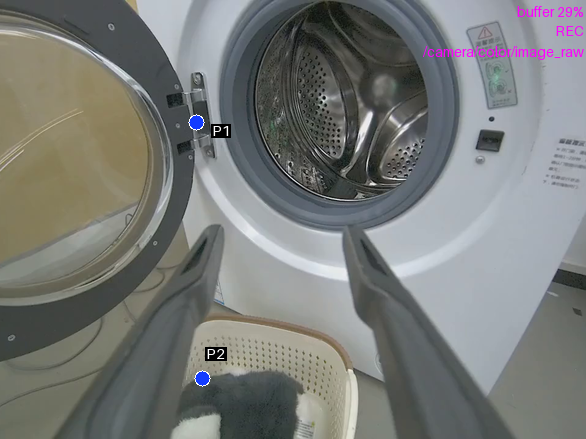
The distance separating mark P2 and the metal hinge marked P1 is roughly seventeen inches.
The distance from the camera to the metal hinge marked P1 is nineteen inches.
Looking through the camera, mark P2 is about twenty inches away.
